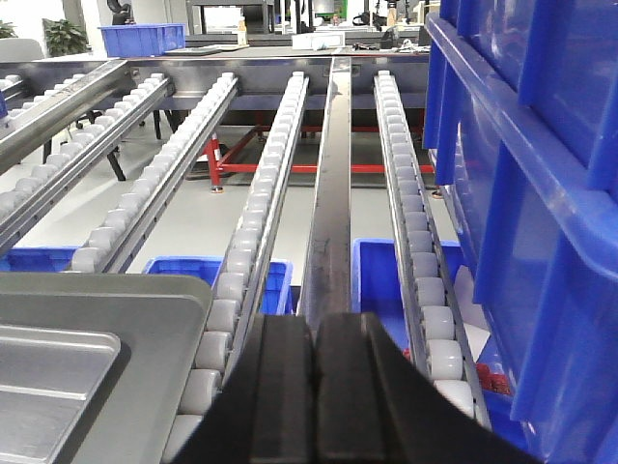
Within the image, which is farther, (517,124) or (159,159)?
(159,159)

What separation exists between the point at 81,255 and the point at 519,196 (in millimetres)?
390

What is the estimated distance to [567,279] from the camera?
0.217 metres

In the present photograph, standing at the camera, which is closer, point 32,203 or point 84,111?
point 32,203

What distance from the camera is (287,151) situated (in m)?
0.680

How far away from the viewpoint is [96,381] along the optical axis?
31.8 centimetres

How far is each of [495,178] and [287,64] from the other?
74.7 cm

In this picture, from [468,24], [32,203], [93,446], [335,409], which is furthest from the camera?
[32,203]

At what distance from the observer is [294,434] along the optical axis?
7.3 centimetres

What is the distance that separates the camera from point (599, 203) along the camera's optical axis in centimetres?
18.3

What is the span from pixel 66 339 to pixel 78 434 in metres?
0.089

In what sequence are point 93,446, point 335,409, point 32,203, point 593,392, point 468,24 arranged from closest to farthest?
1. point 335,409
2. point 593,392
3. point 93,446
4. point 468,24
5. point 32,203

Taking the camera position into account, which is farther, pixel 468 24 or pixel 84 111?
pixel 84 111

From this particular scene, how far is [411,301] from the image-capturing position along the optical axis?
40.0cm

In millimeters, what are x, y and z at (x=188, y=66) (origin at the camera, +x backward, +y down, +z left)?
(-1002, -312, 249)

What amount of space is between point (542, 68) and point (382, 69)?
715mm

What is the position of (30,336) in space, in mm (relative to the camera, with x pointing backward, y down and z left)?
(-355, 88, 204)

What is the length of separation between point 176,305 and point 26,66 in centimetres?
94.6

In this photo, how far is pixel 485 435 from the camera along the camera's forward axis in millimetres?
70

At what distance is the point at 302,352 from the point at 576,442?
0.190m

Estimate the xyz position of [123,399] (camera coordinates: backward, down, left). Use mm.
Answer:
(-302, 114, 116)

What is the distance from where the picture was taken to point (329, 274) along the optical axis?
16.27 inches

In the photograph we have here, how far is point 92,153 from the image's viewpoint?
72.0cm
